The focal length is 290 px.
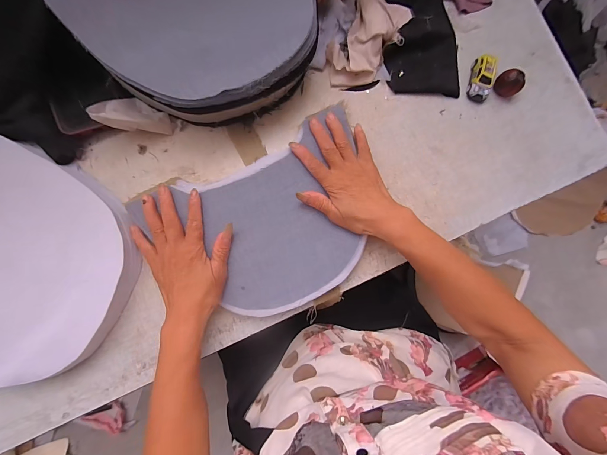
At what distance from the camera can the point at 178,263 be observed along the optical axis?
13.09 inches

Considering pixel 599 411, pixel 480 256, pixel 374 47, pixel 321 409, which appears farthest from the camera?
pixel 480 256

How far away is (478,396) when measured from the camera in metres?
0.675

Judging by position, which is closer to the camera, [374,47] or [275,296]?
[275,296]

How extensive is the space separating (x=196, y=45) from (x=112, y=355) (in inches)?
15.37

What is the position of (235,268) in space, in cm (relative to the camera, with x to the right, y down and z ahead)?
(-8.5, 5.1, 35.8)

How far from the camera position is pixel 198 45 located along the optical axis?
335mm

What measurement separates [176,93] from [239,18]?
123 millimetres

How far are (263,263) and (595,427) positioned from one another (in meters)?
0.315

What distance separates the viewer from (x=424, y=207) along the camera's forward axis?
1.324ft

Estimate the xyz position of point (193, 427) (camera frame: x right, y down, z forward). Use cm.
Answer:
(-11.7, 21.3, 30.6)

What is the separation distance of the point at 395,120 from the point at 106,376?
0.509 m

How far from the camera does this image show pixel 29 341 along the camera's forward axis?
1.072ft

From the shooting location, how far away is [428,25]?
0.416 meters

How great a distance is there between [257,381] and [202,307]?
0.200 m

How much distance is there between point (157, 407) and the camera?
29.8cm

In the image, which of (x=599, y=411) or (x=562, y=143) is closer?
(x=599, y=411)

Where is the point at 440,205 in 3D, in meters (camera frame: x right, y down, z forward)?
(0.193, -0.032, 0.404)

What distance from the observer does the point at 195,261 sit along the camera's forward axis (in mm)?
335

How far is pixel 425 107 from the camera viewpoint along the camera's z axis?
1.366ft

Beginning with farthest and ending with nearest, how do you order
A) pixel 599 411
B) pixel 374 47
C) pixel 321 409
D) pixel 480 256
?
pixel 480 256, pixel 374 47, pixel 321 409, pixel 599 411

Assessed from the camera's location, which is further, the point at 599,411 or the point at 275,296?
the point at 275,296

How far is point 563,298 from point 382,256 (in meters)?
0.876
